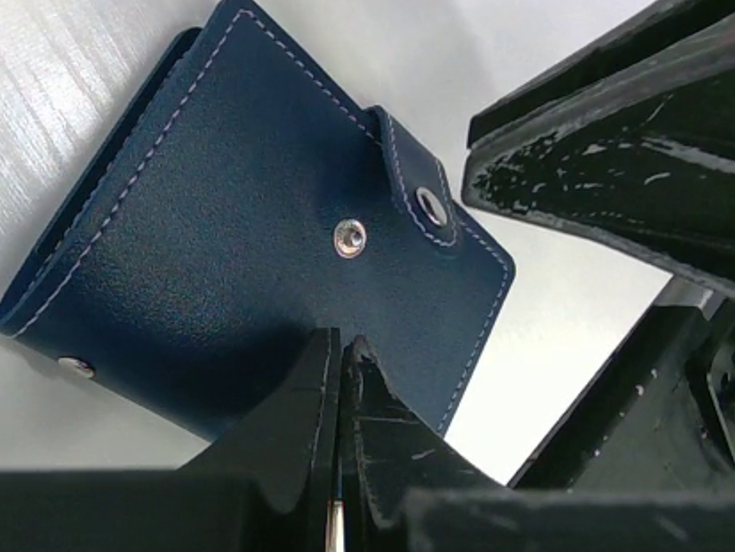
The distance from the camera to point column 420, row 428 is 4 inches.
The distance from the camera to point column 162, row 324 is 5 inches.
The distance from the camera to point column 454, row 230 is 6 inches.
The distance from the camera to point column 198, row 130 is 5 inches.
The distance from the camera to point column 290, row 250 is 6 inches.
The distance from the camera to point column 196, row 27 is 6 inches.
